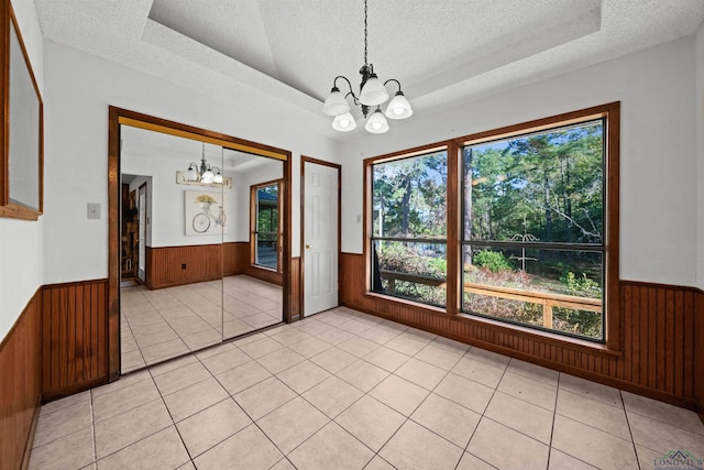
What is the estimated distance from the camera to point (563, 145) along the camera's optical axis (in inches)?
102

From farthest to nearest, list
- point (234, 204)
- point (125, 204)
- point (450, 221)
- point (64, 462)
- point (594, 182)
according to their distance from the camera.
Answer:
point (234, 204) → point (125, 204) → point (450, 221) → point (594, 182) → point (64, 462)

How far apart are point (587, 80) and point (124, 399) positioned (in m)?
4.61

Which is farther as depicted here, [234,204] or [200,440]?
[234,204]

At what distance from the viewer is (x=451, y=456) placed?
61.4 inches

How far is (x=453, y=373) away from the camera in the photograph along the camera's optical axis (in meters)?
2.43

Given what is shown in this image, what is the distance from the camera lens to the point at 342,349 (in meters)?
2.88

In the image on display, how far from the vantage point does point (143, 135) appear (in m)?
4.06

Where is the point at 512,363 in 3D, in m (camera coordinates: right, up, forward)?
(1.56, -1.25, 2.61)

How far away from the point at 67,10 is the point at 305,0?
5.28 ft

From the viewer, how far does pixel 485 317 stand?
9.84 ft

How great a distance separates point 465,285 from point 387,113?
217 centimetres

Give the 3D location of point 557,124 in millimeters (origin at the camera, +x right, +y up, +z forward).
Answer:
(1944, 1043, 2537)

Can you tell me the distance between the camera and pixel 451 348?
115 inches

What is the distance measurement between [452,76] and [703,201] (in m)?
2.12

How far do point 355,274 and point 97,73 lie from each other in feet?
11.5

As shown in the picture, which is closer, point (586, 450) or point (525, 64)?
point (586, 450)

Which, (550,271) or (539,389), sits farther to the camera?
(550,271)

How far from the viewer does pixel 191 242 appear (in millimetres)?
5297

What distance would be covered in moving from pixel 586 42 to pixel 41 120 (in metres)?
3.97

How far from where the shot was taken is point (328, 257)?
4.21m

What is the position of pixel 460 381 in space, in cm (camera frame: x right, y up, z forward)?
(93, -126, 231)

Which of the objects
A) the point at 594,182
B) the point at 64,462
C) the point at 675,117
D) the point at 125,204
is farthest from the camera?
the point at 125,204
